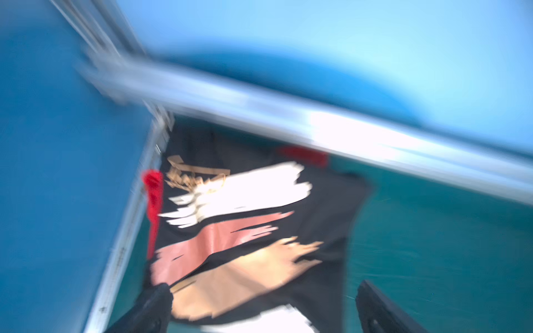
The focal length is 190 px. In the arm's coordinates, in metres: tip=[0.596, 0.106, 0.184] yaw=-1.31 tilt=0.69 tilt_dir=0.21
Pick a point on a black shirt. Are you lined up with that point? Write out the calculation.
Black shirt: at (259, 216)
Where the gripper would land if lowered straight down: (257, 241)
Gap right in the picture ≈ 0.001 m
Gap up in the picture ≈ 0.029 m
Picture right, in the arm's axes = (cos(yaw), sin(yaw)) = (cos(-1.31), sin(-1.31)) = (0.258, -0.966)
Picture up, in the arm's axes = (-sin(yaw), cos(yaw)) = (0.966, 0.258)
Move = gap right * picture right + gap up * picture up = 0.001 * (0.258, -0.966) + 0.029 * (0.966, 0.258) = (0.028, 0.007) m
Goal = tip + move = (0.596, 0.106) + (0.028, 0.007) = (0.624, 0.113) m
Distance to move = sqrt(0.028^2 + 0.007^2) = 0.029 m
Lined up (within 0.02 m)? 0.029 >= 0.02, so no
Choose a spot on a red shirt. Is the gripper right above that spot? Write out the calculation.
Red shirt: at (153, 196)
Where the gripper would land if lowered straight down: (257, 241)
Gap right in the picture ≈ -0.125 m
Gap up in the picture ≈ 0.050 m
Picture right, in the arm's axes = (cos(yaw), sin(yaw)) = (cos(-1.31), sin(-1.31)) = (0.258, -0.966)
Picture up, in the arm's axes = (-sin(yaw), cos(yaw)) = (0.966, 0.258)
Move = gap right * picture right + gap up * picture up = -0.125 * (0.258, -0.966) + 0.050 * (0.966, 0.258) = (0.016, 0.134) m
Goal = tip + move = (0.596, 0.106) + (0.016, 0.134) = (0.612, 0.240) m
Distance to move = sqrt(0.016^2 + 0.134^2) = 0.135 m
Lined up (within 0.02 m)? 0.135 >= 0.02, so no
